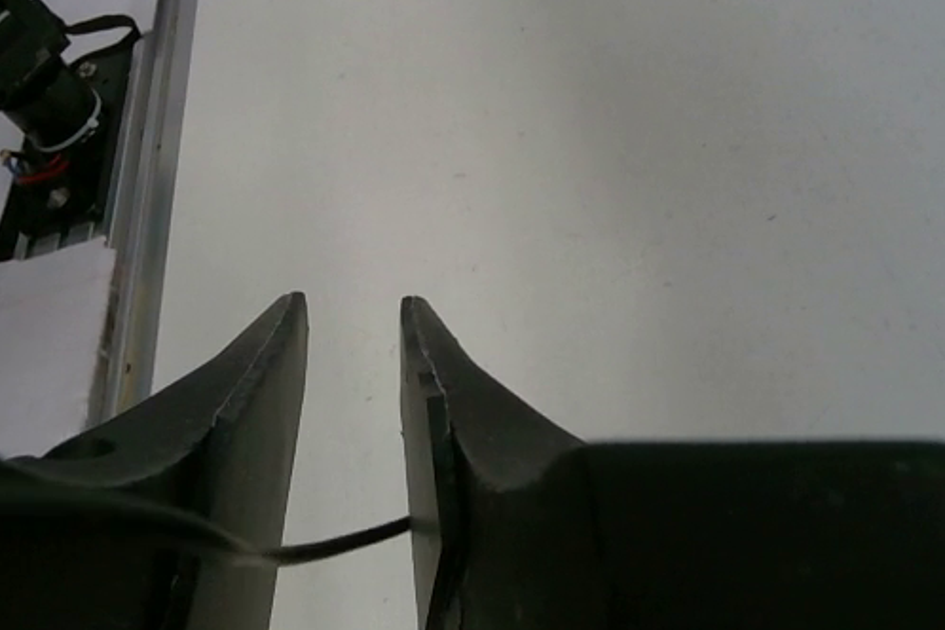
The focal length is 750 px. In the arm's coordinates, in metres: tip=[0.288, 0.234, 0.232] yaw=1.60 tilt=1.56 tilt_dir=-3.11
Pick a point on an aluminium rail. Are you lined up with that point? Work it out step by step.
Aluminium rail: pixel (147, 200)
Where the gripper would land if it went straight down: (531, 575)
Offset right in the picture ≈ -0.256 m
Offset up in the picture ≈ 0.279 m
Picture right, in the arm's axes = (cos(yaw), sin(yaw)) = (cos(1.60), sin(1.60)) = (-0.029, 1.000)
Picture up, in the arm's axes = (-sin(yaw), cos(yaw)) = (-1.000, -0.029)
Move = offset right · picture right + offset up · picture up = -0.256 · (-0.029, 1.000) + 0.279 · (-1.000, -0.029) = (-0.272, -0.264) m
Target = tip + move = (0.288, 0.234) + (-0.272, -0.264) = (0.016, -0.030) m
Length of the move = √((-0.272)² + (-0.264)²) = 0.379 m
Lined up (within 0.02 m)? 0.379 ≥ 0.02, so no
